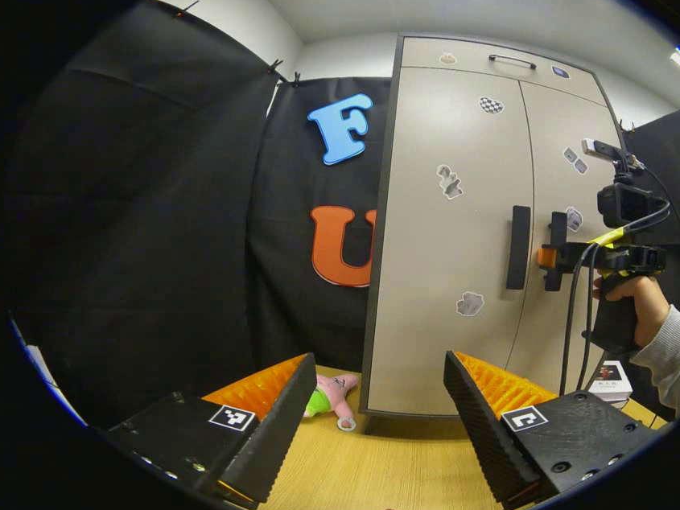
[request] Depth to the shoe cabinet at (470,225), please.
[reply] Around 35.9 cm.
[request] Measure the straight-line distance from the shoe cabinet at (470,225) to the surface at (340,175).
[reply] Around 63.2 cm.
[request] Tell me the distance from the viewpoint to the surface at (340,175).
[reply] Around 89.1 cm.
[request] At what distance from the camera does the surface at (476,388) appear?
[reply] Around 9.0 cm.
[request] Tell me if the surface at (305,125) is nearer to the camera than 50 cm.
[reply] No.
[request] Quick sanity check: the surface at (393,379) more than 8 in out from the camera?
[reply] Yes.
